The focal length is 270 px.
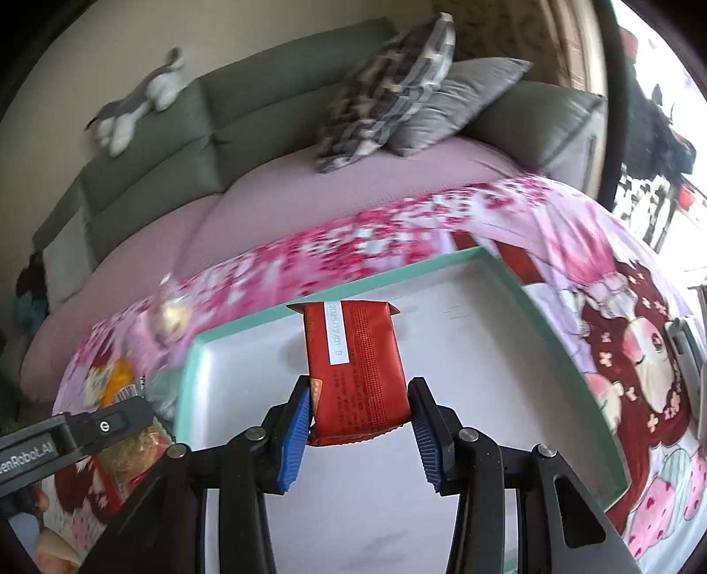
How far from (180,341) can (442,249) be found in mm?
331

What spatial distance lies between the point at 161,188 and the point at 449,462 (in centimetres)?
116.1

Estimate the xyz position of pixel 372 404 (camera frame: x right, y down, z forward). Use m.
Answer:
(0.006, 0.037, 0.103)

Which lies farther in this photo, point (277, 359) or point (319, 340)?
point (277, 359)

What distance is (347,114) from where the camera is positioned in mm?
434

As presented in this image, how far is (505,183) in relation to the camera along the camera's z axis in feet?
1.145

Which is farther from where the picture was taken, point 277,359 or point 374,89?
point 374,89

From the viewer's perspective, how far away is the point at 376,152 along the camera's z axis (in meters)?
0.484

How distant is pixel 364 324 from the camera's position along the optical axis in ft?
0.400

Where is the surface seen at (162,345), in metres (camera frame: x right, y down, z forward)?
(-0.232, 0.041, 0.259)

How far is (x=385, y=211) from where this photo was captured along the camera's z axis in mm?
361

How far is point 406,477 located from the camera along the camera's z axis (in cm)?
14.6

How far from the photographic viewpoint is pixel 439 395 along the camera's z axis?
178mm

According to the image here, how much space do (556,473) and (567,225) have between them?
0.334 m

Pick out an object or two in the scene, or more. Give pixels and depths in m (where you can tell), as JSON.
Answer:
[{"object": "red snack packet", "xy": [358, 371], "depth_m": 0.111}, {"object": "plush toy", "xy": [137, 102]}]

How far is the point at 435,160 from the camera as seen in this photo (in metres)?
0.433

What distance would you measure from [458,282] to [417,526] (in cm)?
20.3

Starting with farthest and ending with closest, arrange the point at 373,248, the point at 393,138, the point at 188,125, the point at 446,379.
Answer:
the point at 188,125 > the point at 393,138 > the point at 373,248 > the point at 446,379
